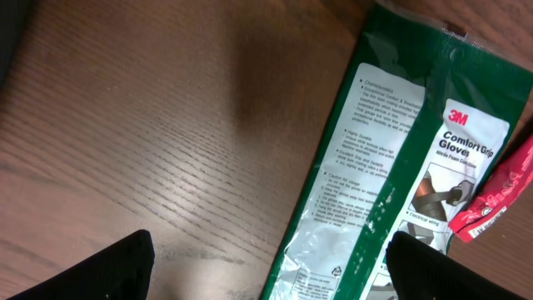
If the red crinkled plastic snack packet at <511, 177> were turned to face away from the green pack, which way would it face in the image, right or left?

right

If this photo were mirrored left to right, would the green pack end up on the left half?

yes

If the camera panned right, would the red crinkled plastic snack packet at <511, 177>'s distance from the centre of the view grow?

no

